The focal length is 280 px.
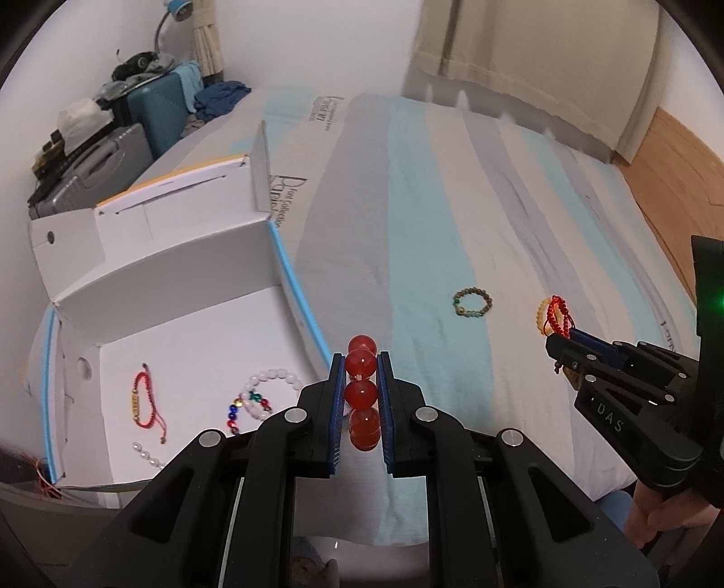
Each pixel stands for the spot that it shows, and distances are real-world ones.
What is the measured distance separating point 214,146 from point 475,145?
0.836 meters

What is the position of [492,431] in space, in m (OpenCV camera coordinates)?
(0.168, 0.170, 0.295)

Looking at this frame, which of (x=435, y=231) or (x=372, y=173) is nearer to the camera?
(x=435, y=231)

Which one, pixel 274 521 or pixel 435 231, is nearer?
pixel 274 521

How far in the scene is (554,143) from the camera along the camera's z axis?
2.964 feet

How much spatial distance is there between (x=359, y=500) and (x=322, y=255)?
0.347 metres

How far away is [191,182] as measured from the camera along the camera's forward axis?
1.369 ft

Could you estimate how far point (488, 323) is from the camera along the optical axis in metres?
0.383

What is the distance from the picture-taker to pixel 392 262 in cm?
43.7

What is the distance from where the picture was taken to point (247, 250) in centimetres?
31.7

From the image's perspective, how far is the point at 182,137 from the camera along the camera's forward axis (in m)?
0.768

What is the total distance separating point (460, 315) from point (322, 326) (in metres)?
0.196

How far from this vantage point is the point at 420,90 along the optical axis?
93.1 centimetres

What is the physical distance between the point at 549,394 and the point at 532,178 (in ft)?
2.355

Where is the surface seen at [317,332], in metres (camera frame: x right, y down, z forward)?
(-0.035, 0.029, 0.227)

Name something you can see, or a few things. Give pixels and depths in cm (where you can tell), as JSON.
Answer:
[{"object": "striped sheet", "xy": [435, 217], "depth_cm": 52.4}, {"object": "thin red cord bracelet", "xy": [146, 400]}, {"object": "white pearl-like bracelet", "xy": [267, 391]}]

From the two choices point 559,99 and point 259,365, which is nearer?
point 259,365

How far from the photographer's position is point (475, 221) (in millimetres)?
535
